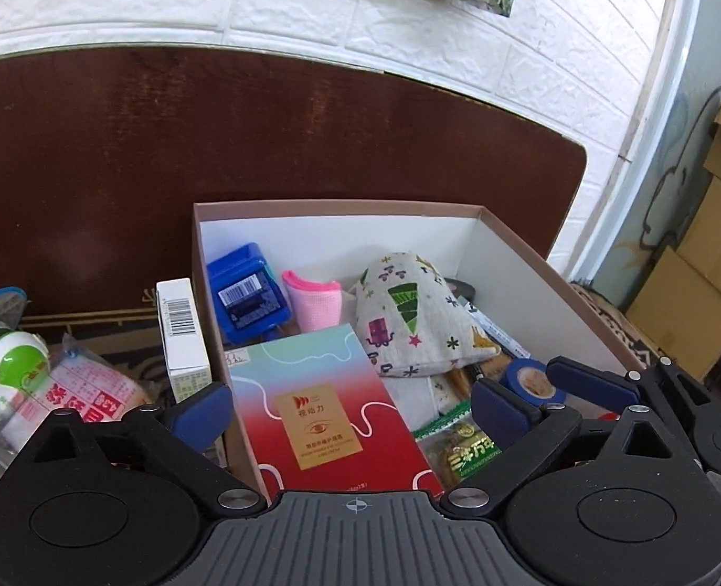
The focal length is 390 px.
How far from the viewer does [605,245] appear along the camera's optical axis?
2.254 feet

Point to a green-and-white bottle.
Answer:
(15,362)

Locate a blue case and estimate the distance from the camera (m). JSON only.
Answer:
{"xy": [246, 297], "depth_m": 0.275}

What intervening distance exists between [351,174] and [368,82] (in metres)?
0.082

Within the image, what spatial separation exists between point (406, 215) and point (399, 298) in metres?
0.106

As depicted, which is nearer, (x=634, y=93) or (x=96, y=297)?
(x=96, y=297)

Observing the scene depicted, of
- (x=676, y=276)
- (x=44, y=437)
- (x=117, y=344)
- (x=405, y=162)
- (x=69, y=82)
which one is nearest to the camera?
(x=44, y=437)

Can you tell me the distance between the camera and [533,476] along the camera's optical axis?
6.9cm

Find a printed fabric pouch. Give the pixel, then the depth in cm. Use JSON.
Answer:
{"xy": [416, 323], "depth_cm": 28.7}

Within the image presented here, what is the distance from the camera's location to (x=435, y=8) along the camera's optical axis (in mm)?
290

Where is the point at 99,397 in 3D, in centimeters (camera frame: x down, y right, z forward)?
(7.2, -17.8, 21.7)

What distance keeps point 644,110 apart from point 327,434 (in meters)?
0.750

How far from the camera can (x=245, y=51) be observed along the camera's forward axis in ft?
0.748

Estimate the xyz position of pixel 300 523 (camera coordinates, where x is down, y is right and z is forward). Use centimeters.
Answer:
(3.7, -0.9, 5.5)

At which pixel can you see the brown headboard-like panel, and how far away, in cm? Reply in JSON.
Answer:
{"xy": [243, 155], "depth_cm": 27.6}

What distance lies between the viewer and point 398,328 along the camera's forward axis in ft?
0.940

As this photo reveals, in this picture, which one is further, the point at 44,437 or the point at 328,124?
the point at 328,124

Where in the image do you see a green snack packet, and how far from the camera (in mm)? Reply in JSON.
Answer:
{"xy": [464, 444], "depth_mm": 234}

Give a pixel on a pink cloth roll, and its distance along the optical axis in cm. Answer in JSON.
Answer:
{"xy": [314, 299], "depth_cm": 29.2}

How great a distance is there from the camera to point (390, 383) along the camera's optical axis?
0.914 feet

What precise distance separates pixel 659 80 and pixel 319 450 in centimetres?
80.6

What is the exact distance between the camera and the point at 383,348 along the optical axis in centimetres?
28.0

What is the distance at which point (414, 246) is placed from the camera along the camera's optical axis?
15.71 inches
